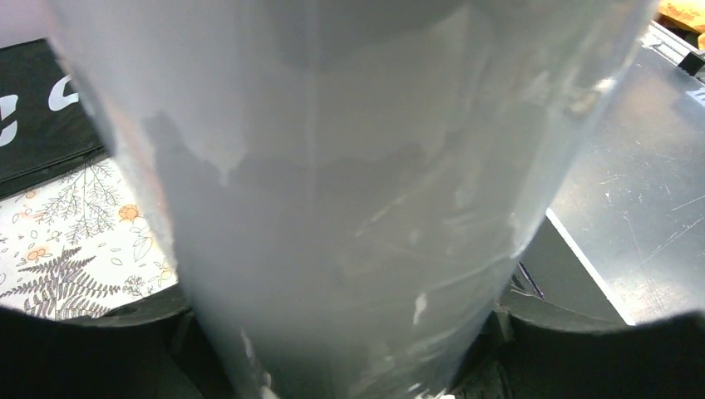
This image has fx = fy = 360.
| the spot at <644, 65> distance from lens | 56.5 cm |
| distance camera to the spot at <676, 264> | 34.8 cm |
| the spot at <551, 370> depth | 6.1 cm |
